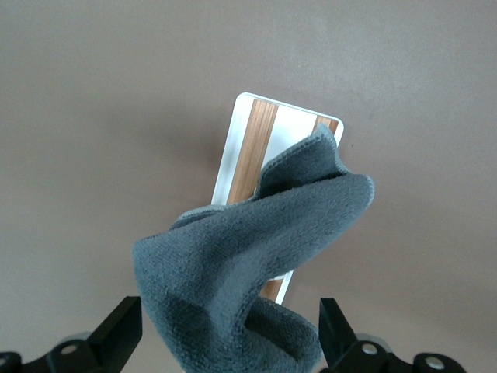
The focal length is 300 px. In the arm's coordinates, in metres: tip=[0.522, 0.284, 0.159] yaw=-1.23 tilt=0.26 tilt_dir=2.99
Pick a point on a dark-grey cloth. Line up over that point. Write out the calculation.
Dark-grey cloth: pixel (203, 271)
Going straight down, the gripper lands at: (232, 303)
Error right in the image ≈ -0.013 m
Error up in the image ≈ 0.023 m
Image right, in the arm's axes = (cos(yaw), sin(yaw)) = (cos(-1.23), sin(-1.23)) = (0.334, -0.942)
Image up, in the arm's axes = (-sin(yaw), cos(yaw)) = (0.942, 0.334)
Move = error right × image right + error up × image up = -0.013 × (0.334, -0.942) + 0.023 × (0.942, 0.334) = (0.017, 0.020) m
New position = tip + move = (0.522, 0.284) + (0.017, 0.020) = (0.539, 0.304) m
Distance to move = √(0.017² + 0.020²) = 0.026 m
Lined up before moving (within 0.02 m)? 0.026 ≥ 0.02, so no
